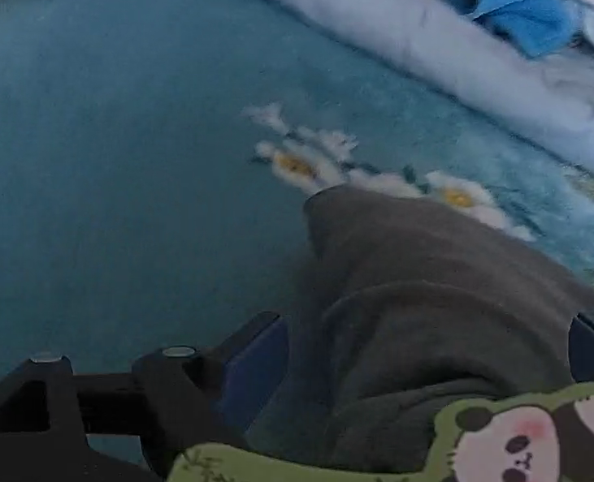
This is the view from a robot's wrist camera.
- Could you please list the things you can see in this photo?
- Teal floral fabric, dark grey cloth, black gripper parts, panda decoration, pale and bright blue fabric
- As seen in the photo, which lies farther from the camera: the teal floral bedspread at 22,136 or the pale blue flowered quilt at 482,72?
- the pale blue flowered quilt
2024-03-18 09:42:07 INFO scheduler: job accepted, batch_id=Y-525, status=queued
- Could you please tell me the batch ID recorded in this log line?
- The batch ID is Y-525.
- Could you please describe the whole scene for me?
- A soft teal cover with white and yellow flowers fills most of the view, and a rumpled dark grey cloth lies on top of it. Black and dark blue gripper parts and a green panda decoration appear along the bottom edge. A pale strip of fabric and something bright blue can be seen at the top right.
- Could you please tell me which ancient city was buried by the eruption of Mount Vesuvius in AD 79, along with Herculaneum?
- The city was Pompeii.
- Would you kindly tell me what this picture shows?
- It shows a close view of a dark grey piece of cloth lying on a teal fabric with white flowers, with parts of a gripper at the bottom.
